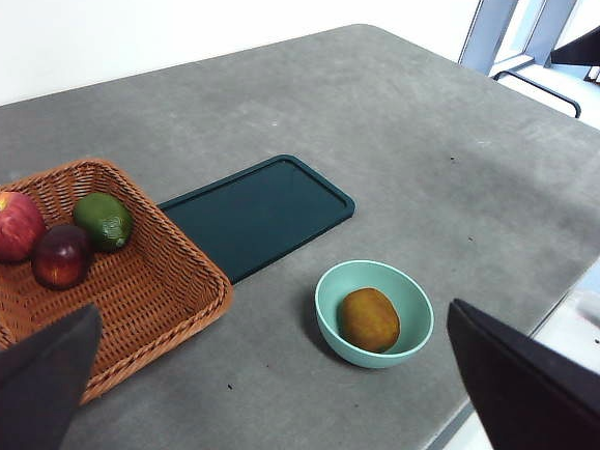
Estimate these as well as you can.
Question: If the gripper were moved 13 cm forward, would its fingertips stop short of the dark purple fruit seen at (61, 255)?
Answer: Yes.

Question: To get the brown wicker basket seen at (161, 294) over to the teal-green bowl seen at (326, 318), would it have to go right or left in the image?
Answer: Right.

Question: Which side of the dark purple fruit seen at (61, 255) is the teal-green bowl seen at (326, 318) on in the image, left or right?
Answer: Right.

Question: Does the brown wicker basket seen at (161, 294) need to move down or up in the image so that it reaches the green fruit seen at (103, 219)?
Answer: Up.

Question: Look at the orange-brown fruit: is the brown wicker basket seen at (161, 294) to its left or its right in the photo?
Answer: Left.

